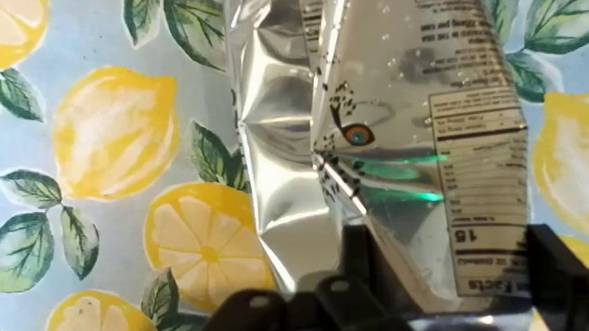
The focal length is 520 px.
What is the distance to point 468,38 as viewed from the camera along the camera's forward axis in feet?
0.524

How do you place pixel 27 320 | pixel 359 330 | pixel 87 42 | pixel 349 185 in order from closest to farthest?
pixel 359 330 → pixel 349 185 → pixel 87 42 → pixel 27 320

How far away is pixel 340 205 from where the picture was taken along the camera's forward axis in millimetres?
163

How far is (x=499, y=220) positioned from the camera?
0.478 ft

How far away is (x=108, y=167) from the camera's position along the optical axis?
0.304 m

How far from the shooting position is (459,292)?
141 mm

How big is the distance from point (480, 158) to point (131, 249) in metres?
0.222

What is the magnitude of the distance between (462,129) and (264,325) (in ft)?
0.276

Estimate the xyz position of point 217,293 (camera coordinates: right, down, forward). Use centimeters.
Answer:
(-4.4, 7.4, 30.2)

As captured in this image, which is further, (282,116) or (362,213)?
(282,116)

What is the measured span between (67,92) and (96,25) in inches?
1.58

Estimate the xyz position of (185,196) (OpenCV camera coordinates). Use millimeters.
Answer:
(-60, 18, 298)

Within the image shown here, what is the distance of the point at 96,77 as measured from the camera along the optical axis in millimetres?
298

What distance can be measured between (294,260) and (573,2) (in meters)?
0.183

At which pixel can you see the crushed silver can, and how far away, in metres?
[421, 119], 0.156 metres

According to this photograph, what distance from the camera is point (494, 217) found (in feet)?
0.479

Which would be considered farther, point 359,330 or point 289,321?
point 289,321

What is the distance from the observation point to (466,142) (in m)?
0.152
